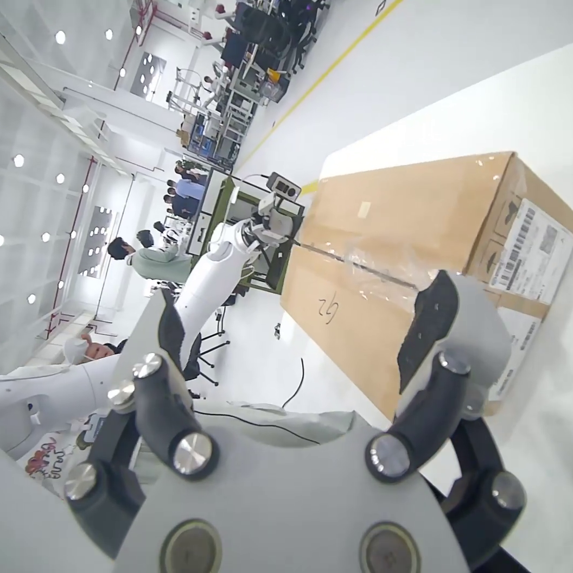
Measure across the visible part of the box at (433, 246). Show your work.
Real span ≈ 24.7 cm
Endpoints: (372, 400), (470, 156)
Span in pixels = sqrt((470 - 372)^2 + (400 - 156)^2) = 263 px
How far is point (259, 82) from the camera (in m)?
4.22
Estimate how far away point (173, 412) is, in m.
0.07
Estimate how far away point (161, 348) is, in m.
0.09
